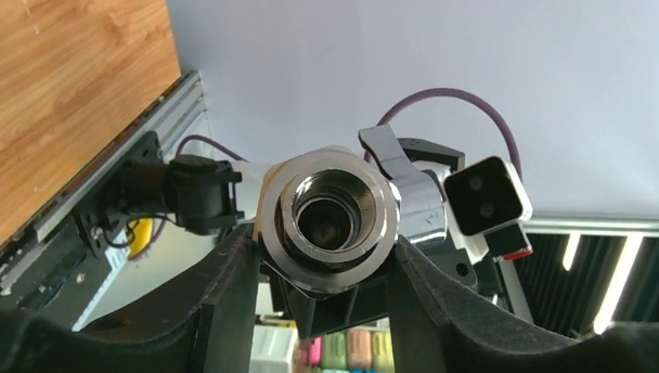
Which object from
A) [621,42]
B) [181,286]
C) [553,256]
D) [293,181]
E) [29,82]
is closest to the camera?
[181,286]

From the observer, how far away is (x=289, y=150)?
88.9 centimetres

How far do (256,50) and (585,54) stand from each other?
53.5 centimetres

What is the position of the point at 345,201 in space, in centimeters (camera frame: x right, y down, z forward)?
(0.4, 0.4, 13.5)

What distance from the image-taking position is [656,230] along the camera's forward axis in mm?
883

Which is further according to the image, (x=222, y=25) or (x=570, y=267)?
(x=570, y=267)

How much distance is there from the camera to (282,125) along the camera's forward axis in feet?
2.830

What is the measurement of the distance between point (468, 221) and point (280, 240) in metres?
0.198

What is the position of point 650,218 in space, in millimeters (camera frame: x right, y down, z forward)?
(612, 61, 888)

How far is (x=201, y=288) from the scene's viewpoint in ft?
0.296

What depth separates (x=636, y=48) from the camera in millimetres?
724

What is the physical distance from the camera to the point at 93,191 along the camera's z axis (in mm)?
513

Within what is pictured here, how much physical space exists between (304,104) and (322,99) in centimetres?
3.5

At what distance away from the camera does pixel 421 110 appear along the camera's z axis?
81.9cm

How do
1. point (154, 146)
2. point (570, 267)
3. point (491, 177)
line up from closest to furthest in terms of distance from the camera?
1. point (491, 177)
2. point (154, 146)
3. point (570, 267)

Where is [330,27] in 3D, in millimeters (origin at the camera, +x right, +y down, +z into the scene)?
(0, -258, 756)

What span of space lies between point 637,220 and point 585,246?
10.566 feet

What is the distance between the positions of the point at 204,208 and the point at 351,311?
1.126 ft

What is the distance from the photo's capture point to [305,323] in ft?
0.703

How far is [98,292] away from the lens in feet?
1.742

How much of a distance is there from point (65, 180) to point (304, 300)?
38.0 cm

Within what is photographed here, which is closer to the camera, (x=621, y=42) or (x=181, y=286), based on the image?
(x=181, y=286)

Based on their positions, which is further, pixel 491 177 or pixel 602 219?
pixel 602 219
